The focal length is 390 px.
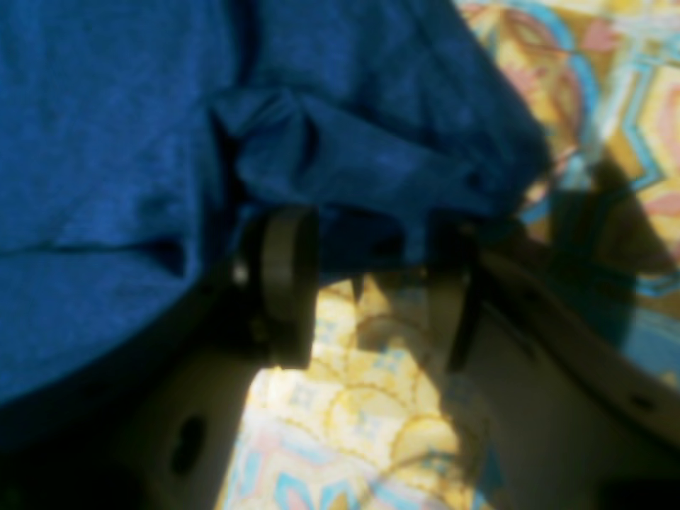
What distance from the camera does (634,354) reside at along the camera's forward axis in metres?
0.121

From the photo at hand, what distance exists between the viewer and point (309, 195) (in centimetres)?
13.4

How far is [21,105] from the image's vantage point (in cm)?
17.6

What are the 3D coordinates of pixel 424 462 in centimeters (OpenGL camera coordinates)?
(3.4, -8.3, -15.2)

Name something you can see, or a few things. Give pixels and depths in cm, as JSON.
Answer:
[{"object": "T-shirt", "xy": [364, 156], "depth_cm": 12.9}]

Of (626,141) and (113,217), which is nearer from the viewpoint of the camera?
(626,141)

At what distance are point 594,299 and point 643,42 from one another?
8.6 cm

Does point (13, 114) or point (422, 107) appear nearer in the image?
point (422, 107)

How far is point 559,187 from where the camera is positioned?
0.418 feet

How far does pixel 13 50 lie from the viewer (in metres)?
0.175

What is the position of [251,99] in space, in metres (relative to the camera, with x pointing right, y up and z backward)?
(-0.031, 0.055, -0.139)

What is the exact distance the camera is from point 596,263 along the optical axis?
0.409ft

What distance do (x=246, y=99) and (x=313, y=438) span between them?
138 mm

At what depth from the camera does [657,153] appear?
11.9 centimetres

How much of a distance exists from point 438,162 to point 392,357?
0.257 feet

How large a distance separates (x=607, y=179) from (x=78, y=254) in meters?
0.202

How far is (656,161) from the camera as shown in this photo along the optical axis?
11.9cm
